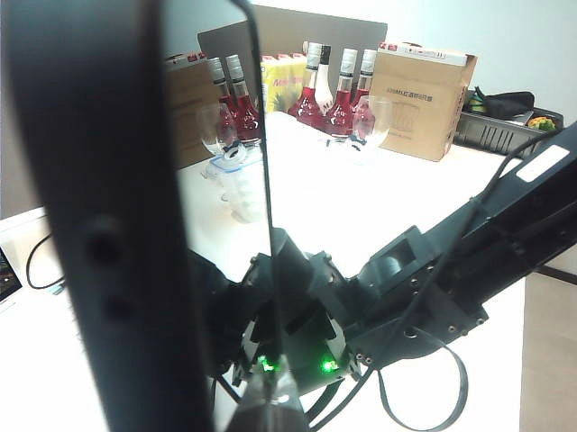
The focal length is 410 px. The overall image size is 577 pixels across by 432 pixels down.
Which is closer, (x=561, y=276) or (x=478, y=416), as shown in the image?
(x=478, y=416)

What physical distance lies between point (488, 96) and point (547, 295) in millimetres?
1091

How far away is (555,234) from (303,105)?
0.81 meters

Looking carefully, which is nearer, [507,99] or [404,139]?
[404,139]

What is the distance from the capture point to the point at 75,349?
418mm

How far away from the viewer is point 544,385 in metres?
1.42

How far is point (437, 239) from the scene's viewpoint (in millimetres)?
269

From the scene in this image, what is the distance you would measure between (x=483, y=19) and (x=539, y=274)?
4.230 feet

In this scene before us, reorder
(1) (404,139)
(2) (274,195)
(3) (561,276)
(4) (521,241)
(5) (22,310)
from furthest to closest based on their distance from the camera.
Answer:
(3) (561,276) > (1) (404,139) > (2) (274,195) > (5) (22,310) > (4) (521,241)

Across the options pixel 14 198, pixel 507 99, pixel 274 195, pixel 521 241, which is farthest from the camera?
pixel 507 99

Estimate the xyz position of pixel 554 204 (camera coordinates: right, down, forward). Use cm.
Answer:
(14.9, -0.7, 23.6)

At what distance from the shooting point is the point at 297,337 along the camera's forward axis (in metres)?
0.26

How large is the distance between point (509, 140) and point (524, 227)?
1203mm

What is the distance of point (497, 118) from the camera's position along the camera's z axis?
138.9 cm

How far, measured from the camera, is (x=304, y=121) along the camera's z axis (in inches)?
38.96

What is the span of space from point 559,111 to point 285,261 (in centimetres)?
192.4

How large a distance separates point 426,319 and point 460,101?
1062mm

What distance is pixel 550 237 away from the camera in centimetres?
23.4

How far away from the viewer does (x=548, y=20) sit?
162.0 centimetres

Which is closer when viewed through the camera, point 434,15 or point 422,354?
point 422,354

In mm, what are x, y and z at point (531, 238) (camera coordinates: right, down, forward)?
(136, 13, 238)

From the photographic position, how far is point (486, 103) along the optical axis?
1.40 metres

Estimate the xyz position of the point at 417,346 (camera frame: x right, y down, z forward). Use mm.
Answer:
(75, 80, 253)
